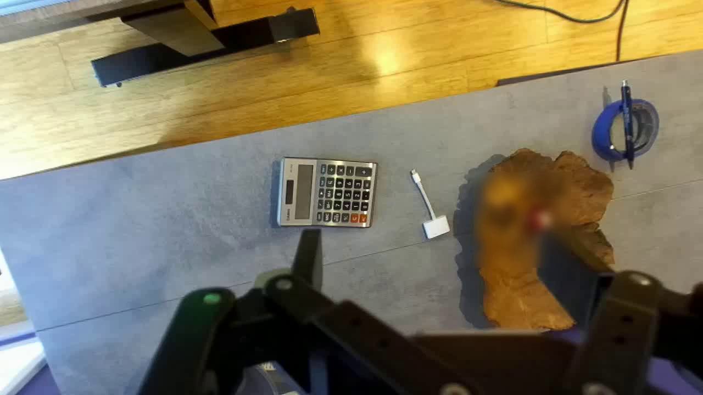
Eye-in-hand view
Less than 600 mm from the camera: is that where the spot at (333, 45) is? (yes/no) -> no
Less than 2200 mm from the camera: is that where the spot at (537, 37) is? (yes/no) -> yes
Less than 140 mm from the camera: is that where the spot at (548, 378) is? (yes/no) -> yes
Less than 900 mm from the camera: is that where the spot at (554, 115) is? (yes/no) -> yes
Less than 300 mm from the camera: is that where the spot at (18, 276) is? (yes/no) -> no
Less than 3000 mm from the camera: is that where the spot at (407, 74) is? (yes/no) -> yes
